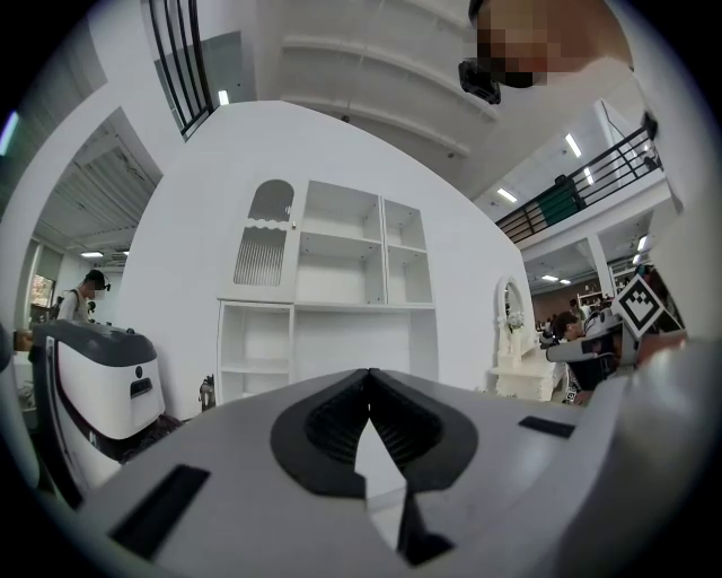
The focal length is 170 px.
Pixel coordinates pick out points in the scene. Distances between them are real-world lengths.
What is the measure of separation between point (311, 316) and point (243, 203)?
65.3cm

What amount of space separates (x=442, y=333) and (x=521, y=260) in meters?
1.975

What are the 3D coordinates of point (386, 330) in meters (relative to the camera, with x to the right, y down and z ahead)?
(0.133, 0.262, 1.019)

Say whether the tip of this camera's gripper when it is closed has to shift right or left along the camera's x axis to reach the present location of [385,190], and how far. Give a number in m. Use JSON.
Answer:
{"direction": "right", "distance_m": 0.158}

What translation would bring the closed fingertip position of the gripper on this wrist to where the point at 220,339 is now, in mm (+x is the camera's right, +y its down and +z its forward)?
(-528, 134, 383)

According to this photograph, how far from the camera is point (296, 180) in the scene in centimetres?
73.4

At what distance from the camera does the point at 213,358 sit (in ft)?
2.232

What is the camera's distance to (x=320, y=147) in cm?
120.2

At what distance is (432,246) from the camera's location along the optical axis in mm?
1253

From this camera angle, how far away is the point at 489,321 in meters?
1.300

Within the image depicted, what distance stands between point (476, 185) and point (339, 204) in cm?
565.6

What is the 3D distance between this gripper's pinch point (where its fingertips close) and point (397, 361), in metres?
0.995

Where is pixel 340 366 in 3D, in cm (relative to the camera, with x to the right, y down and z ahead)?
(-13.5, 43.4, 88.2)

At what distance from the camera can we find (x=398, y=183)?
4.410 feet

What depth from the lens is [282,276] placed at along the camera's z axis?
0.620 meters

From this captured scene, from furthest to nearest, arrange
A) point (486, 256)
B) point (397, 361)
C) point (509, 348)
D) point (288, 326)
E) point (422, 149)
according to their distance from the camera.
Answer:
point (422, 149) > point (486, 256) > point (509, 348) > point (397, 361) > point (288, 326)

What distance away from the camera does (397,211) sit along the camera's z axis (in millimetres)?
1028

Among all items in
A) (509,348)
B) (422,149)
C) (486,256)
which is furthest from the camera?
(422,149)

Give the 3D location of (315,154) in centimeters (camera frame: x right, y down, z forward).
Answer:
(-40.6, -109.8, 116.0)

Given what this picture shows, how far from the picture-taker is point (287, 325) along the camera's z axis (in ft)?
2.799

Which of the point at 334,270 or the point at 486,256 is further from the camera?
the point at 486,256

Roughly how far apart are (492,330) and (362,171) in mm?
1782

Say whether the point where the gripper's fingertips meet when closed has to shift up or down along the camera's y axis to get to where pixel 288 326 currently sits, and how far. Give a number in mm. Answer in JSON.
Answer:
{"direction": "down", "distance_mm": 157}

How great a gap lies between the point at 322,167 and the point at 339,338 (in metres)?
1.245

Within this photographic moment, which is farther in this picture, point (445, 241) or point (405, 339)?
point (445, 241)

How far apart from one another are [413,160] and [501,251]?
144.0 cm
